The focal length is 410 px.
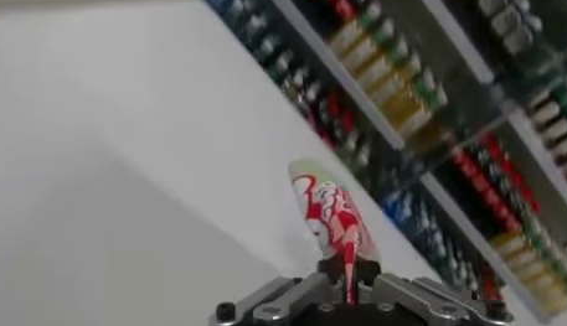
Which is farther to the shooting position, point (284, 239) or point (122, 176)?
point (284, 239)

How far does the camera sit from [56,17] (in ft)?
1.022

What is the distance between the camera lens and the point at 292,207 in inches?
16.39

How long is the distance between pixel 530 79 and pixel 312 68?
775 millimetres

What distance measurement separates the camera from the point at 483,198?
143.6cm

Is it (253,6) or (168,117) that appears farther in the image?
(253,6)

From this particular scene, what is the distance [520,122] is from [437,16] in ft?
1.476

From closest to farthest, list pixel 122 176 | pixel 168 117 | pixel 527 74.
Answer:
pixel 122 176
pixel 168 117
pixel 527 74

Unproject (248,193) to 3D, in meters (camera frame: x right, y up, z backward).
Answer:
(-0.030, -0.028, -0.372)

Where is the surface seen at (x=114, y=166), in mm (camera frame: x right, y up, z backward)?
(-108, -2, -275)

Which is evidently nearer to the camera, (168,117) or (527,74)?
(168,117)

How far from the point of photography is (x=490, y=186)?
141.1 centimetres

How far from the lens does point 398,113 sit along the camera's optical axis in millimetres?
1387

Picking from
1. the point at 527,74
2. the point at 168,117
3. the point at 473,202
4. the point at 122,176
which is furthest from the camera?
the point at 473,202

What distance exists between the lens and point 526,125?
1295mm

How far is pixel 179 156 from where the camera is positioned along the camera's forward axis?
32.8 cm

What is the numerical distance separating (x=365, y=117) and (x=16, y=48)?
1.421 m

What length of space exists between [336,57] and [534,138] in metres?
0.723

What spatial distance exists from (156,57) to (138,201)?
0.540 ft

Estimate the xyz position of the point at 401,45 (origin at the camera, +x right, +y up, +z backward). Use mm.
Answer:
(389, 386, -1315)

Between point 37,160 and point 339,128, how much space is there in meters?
1.247

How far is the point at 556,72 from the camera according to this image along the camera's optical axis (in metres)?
1.132

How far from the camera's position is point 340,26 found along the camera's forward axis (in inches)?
52.06
